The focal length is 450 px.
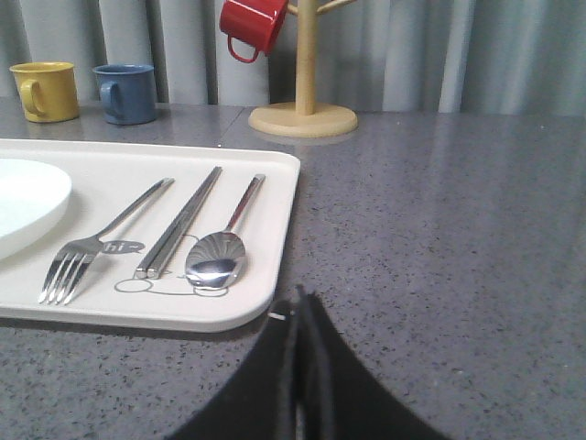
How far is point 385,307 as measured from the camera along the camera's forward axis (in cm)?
25.7

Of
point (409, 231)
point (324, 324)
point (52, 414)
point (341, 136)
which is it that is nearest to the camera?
point (324, 324)

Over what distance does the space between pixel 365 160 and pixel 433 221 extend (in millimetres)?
147

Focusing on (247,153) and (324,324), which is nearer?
(324,324)

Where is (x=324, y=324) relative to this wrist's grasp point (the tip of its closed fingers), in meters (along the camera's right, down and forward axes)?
(0.004, -0.007, -0.020)

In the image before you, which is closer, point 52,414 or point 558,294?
point 52,414

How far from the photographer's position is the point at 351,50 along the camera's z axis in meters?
0.679

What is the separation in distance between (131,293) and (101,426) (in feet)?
0.292

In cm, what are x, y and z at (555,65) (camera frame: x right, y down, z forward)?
(38.4, -20.8, 65.8)

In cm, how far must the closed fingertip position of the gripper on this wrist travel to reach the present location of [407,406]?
10.8

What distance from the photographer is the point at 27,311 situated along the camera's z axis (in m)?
0.233

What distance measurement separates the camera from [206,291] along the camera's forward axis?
268mm

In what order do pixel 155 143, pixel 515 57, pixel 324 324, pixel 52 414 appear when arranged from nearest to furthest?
pixel 324 324
pixel 52 414
pixel 155 143
pixel 515 57

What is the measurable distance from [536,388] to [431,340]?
0.049 meters

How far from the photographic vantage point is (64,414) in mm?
191

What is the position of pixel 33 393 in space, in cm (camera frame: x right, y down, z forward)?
(-11.3, 8.1, 20.0)

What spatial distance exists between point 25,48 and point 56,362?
66.8 cm

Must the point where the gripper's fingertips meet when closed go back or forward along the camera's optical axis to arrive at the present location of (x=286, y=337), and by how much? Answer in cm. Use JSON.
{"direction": "back", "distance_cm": 2.5}

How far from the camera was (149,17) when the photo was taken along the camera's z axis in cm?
67.5

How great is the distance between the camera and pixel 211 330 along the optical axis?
8.95 inches

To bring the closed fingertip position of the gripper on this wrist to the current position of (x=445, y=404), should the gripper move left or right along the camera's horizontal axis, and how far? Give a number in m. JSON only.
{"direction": "right", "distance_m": 0.065}

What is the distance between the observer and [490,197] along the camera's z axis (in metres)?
0.400

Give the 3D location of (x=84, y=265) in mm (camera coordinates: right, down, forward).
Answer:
(-123, 33, 271)

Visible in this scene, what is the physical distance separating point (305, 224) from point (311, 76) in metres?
0.310

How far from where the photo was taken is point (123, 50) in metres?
0.680

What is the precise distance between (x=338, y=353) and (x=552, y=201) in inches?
14.94
